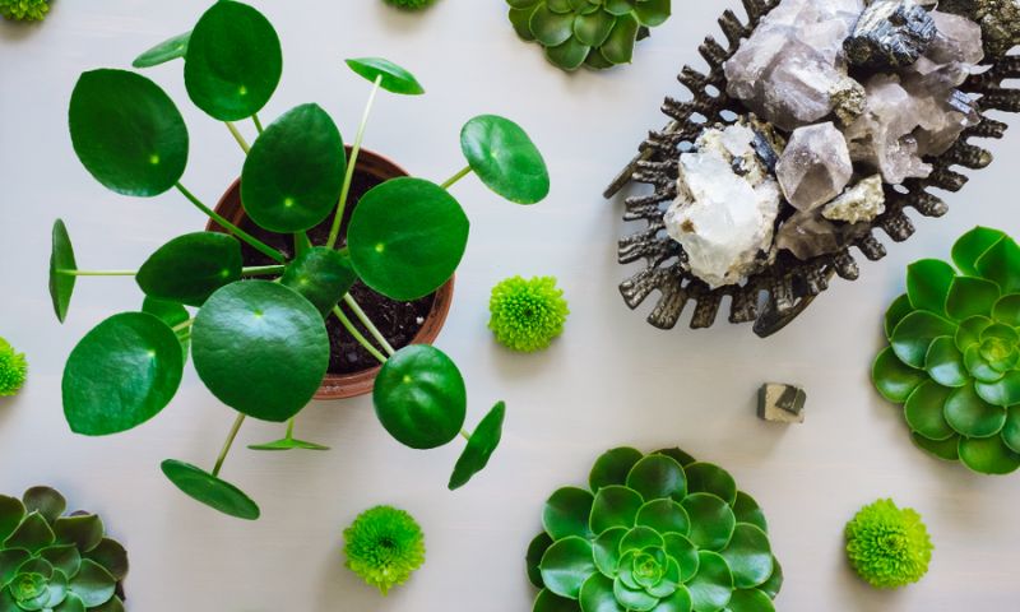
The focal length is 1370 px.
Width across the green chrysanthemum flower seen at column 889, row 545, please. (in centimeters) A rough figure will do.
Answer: 4
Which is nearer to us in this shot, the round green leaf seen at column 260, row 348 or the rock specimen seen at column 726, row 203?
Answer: round green leaf
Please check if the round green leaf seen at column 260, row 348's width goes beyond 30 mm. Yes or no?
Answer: Yes
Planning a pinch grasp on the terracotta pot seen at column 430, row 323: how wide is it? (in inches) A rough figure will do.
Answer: 5
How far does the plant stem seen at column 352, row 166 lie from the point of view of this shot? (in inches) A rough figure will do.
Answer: 25
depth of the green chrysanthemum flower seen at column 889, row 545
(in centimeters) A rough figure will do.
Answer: 73
